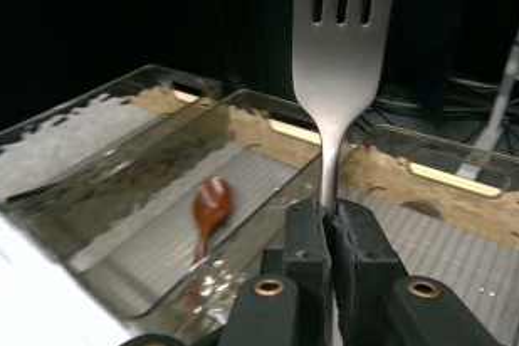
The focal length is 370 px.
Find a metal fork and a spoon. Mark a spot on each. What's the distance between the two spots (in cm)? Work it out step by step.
Metal fork: at (340, 47), depth ≈ 8.3 cm
Spoon: at (214, 199), depth ≈ 37.1 cm
Gap in the image plane ≈ 9.3 cm
Depth gap = 37.1 − 8.3 = 28.8 cm
Total distance = √(gap in the image plane² + depth gap²) = √(9.3² + 28.8²) = 30.3 cm
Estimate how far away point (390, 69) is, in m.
1.699
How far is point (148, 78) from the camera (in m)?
0.526
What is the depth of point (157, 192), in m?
0.391
